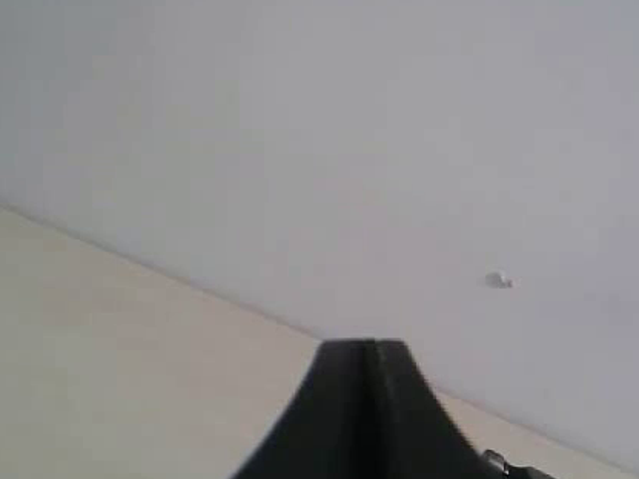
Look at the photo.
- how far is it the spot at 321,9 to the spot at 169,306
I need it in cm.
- ~27.7 cm
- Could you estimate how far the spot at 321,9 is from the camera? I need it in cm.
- 56.0 cm.
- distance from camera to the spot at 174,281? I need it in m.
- 0.692 m.
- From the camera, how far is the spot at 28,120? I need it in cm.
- 64.8 cm, roughly.
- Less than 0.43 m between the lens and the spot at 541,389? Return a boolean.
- false
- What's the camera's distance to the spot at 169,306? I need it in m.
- Around 0.652 m.
